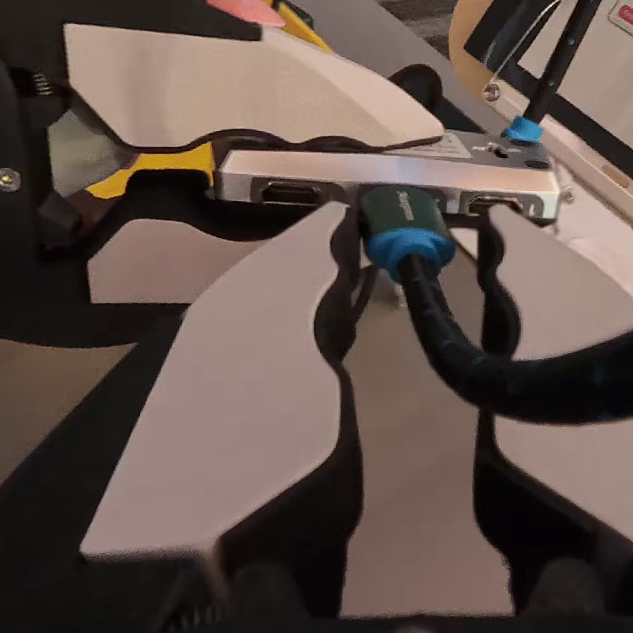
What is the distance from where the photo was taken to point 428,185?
0.15 m

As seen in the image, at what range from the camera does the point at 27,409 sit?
1.207 feet

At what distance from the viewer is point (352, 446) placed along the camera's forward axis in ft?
0.26

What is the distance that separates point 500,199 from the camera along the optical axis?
5.65 inches

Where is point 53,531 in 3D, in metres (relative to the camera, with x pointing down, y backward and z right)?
(0.022, -0.074, -0.026)

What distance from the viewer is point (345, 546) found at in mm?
335

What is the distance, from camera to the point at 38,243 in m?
0.16

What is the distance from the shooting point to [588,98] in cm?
33.7

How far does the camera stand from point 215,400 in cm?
8.6

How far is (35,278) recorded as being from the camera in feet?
0.53
